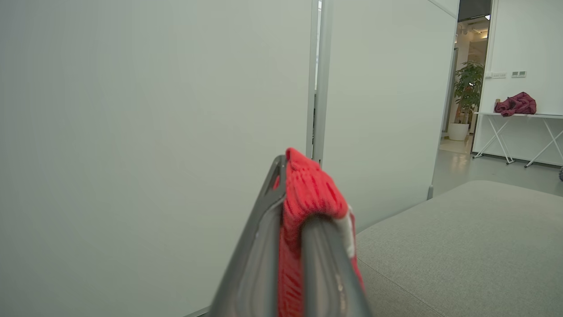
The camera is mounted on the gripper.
Operator: Please tell me the depth of the surface at (410, 110) as seen from the camera. A rough figure will do.
Robot: 1050 mm
Operator: Please give distance of the surface at (487, 43) from the surface at (139, 109). A rough figure will do.
Robot: 4687 mm
Operator: is the surface at (425, 179) more distant from the lens than the surface at (487, 43)
Robot: nope
Operator: How far does the camera sit from the surface at (275, 24)? A rough figure will do.
Robot: 596 mm
Operator: Of the surface at (139, 109) and the surface at (402, 159), is the latter farther from the camera?
Robot: yep
Operator: What is the direct line distance between the surface at (275, 24) and the surface at (402, 159)? A rough figure will do.
Robot: 907 mm
Operator: What distance is the surface at (418, 45) from the camera at? A rough figure will do.
Robot: 968 mm
Operator: Distance of the surface at (418, 45) relative to the surface at (425, 179)? A rough figure will do.
Robot: 771 mm
